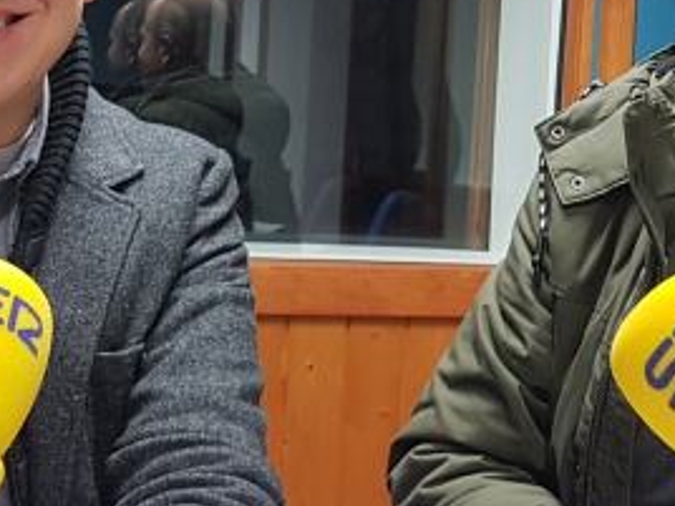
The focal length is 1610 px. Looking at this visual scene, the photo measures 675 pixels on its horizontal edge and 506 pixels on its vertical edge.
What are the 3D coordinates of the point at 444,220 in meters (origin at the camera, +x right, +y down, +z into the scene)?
(0.19, -0.06, 2.89)

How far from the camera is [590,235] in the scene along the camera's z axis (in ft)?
5.30

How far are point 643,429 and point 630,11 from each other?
1.32 meters

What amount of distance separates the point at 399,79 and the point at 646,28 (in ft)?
1.50

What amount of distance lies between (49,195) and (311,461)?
1268 mm

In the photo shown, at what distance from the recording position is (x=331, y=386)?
2.60m

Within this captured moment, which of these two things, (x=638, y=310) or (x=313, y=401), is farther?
(x=313, y=401)

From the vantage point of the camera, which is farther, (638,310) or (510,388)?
(510,388)

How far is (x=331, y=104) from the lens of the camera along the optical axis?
2856 mm

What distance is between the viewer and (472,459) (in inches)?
62.6

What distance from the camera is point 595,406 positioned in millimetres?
1541

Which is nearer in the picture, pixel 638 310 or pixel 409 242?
pixel 638 310

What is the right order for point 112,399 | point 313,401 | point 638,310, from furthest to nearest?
point 313,401 → point 112,399 → point 638,310

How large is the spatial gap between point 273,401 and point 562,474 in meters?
1.03

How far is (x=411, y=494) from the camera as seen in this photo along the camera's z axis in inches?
63.0

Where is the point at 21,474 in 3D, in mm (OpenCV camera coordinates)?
(-267, 187, 1375)

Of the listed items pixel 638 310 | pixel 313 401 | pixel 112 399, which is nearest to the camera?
pixel 638 310

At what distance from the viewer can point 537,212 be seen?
1.68m

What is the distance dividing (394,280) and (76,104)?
120cm

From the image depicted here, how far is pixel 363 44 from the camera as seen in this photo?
2.88m

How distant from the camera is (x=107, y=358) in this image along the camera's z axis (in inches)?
55.1

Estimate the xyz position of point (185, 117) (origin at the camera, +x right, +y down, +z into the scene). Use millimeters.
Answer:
(-259, -231, 2731)

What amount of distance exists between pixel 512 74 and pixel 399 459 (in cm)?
136
